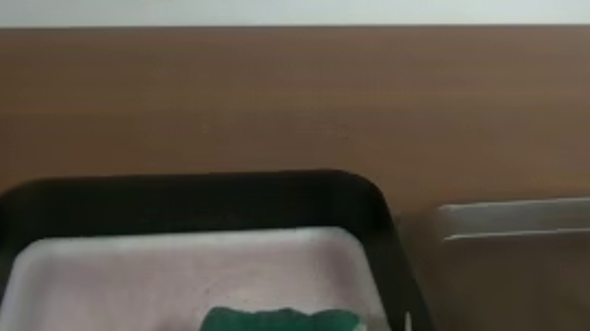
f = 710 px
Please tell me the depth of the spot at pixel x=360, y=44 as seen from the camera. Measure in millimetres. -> 600
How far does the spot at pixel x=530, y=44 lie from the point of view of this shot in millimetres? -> 617
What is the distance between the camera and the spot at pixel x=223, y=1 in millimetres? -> 615
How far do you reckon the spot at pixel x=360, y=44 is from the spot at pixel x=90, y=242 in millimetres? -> 323
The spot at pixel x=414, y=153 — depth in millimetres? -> 461
